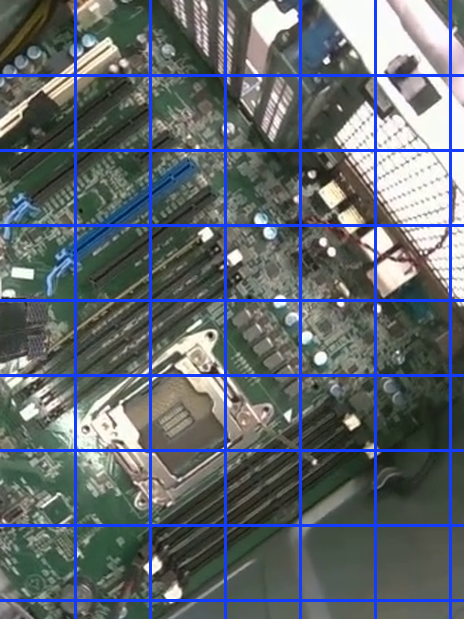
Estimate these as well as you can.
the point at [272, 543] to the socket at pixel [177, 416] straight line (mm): 95
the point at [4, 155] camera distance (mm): 306
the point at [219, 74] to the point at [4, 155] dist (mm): 137
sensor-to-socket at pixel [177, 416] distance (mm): 318
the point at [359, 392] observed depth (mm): 318
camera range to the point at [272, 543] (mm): 321
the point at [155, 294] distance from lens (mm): 310
